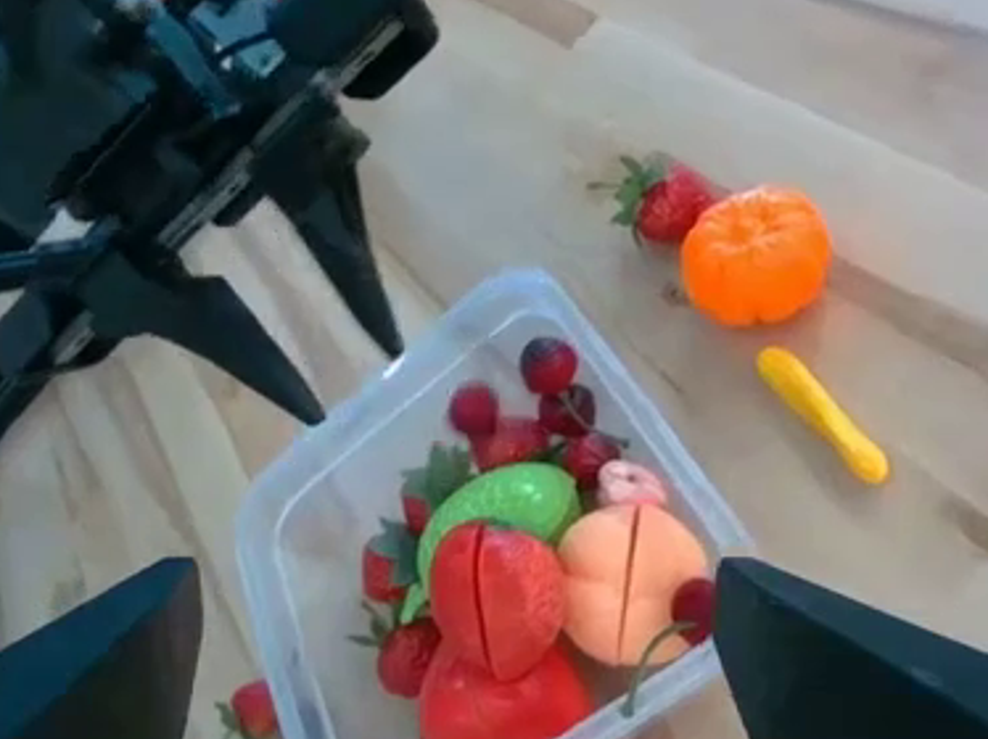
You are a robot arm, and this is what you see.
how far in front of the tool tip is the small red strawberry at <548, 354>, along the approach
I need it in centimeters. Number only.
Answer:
21.8
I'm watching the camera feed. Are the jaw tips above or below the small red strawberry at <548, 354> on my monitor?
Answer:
below
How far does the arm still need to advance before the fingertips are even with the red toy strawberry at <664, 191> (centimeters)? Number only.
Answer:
26.7
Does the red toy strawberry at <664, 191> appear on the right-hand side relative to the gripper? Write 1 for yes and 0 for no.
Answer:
1
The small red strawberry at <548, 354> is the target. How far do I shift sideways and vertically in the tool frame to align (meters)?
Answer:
right: 0.043, down: 0.025
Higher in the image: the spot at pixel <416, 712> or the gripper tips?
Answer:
the gripper tips
